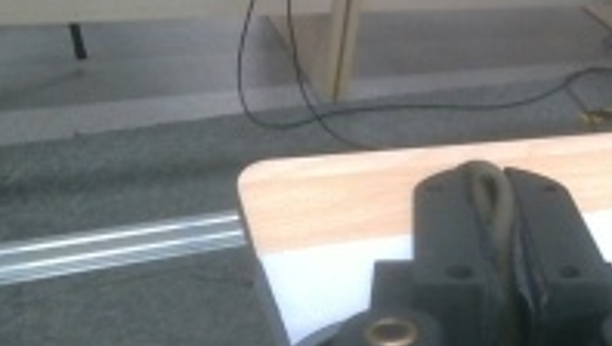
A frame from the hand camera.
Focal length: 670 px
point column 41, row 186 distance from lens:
133.0 cm
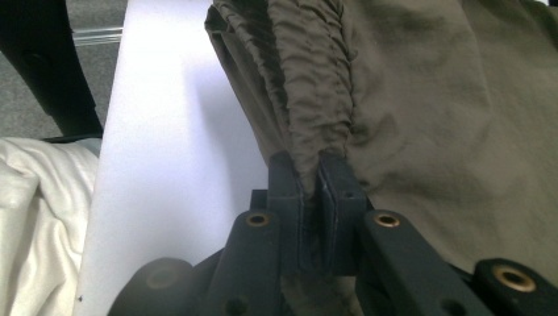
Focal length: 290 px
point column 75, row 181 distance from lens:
26.9 cm
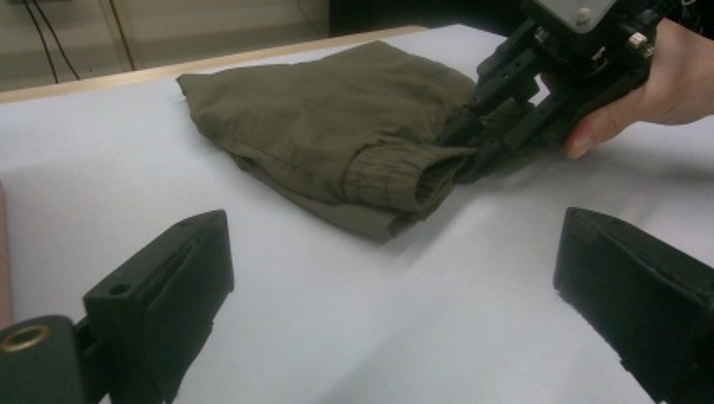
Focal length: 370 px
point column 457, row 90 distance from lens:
32.3 cm
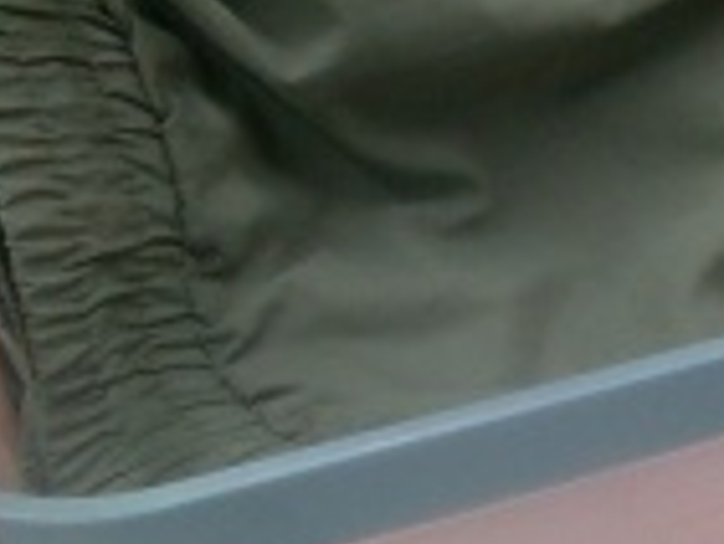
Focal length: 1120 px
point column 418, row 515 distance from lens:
14.7 cm
